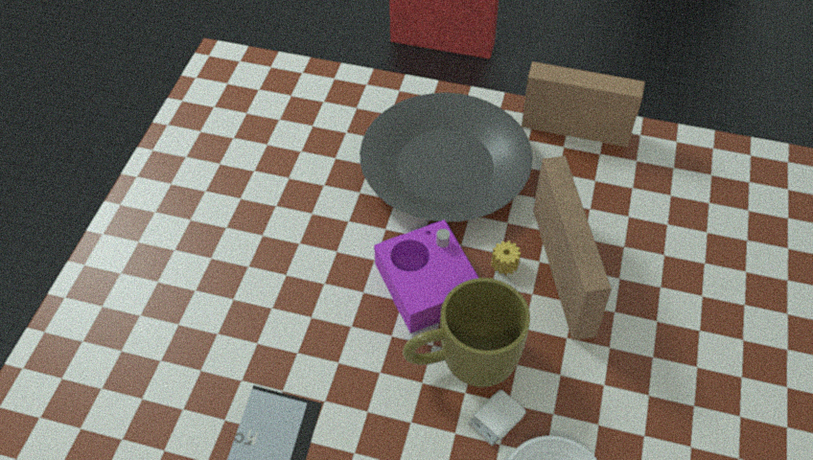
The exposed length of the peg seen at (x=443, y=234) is 0.013 m.
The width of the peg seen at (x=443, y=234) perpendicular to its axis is 0.012 m.
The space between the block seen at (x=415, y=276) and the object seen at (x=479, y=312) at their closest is 0.008 m.
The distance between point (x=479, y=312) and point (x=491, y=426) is 0.108 m.
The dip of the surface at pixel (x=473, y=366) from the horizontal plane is 88°.
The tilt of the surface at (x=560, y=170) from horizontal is 0°.
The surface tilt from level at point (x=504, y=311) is 86°.
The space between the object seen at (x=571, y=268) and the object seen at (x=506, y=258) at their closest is 0.029 m.
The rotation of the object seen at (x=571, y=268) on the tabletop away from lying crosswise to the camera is 82°.
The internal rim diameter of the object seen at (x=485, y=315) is 0.069 m.
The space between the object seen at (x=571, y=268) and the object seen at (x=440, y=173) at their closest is 0.016 m.
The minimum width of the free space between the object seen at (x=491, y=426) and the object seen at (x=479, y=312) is 0.008 m.
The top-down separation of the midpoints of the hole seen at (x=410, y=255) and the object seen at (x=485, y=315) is 0.107 m.
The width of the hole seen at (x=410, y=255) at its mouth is 0.037 m.
